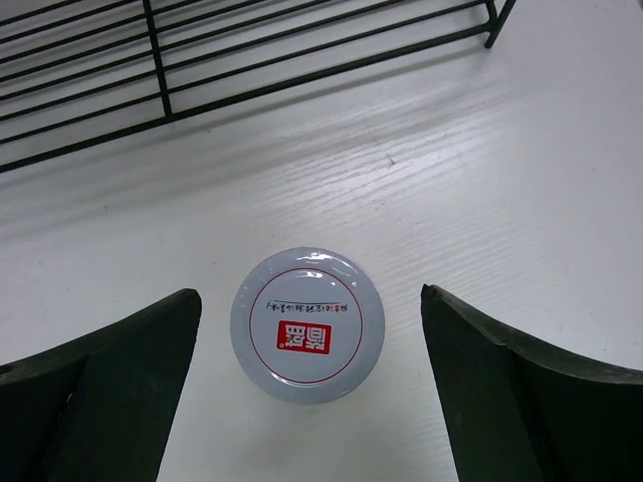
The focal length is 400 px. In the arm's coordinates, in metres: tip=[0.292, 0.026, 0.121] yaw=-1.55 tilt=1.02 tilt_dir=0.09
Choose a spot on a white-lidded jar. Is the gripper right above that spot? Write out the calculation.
White-lidded jar: pixel (307, 324)
Going straight down, the gripper lands at: (311, 295)
Error right in the image ≈ -0.001 m
Error up in the image ≈ -0.011 m
Image right, in the arm's axes = (cos(yaw), sin(yaw)) = (cos(-1.55), sin(-1.55)) = (0.021, -1.000)
Image up, in the arm's axes = (-sin(yaw), cos(yaw)) = (1.000, 0.021)
Move = error right × image right + error up × image up = -0.001 × (0.021, -1.000) + (-0.011) × (1.000, 0.021) = (-0.011, 0.001) m
Target = tip + move = (0.292, 0.026) + (-0.011, 0.001) = (0.281, 0.027) m
Distance to move = √((-0.011)² + 0.001²) = 0.011 m
Lined up (within 0.02 m)? 0.011 < 0.02, so yes
